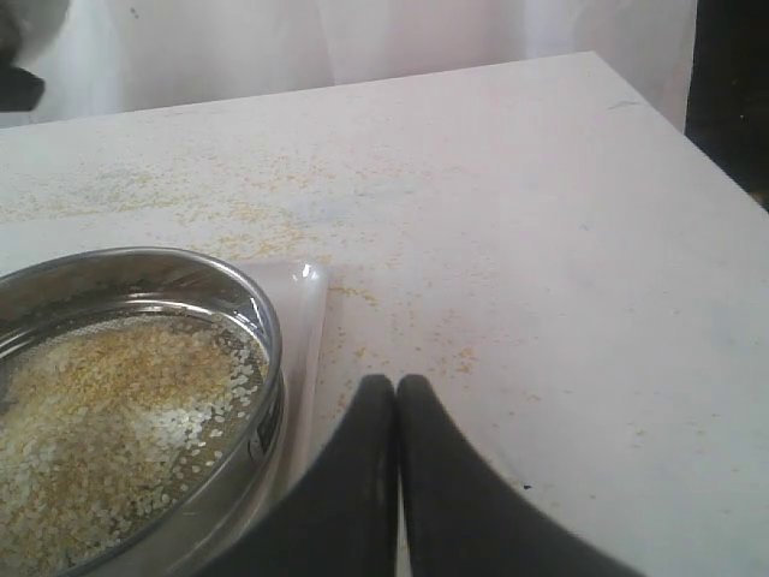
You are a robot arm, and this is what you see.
Q: In image terms, is the needed movement of the tray at x=306, y=326 to the left or to the right to align it with the gripper?
A: right
Q: If the sieve at x=258, y=326 stays put, must the gripper move to the right to align with it?
A: nope
